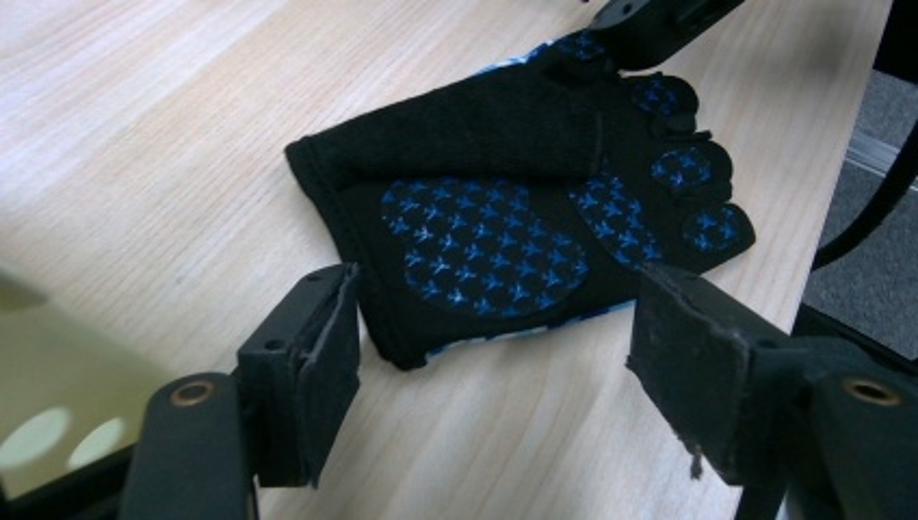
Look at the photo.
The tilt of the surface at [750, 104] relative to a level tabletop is 0°.
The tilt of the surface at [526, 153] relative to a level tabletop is 8°.
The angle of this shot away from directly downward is 25°.
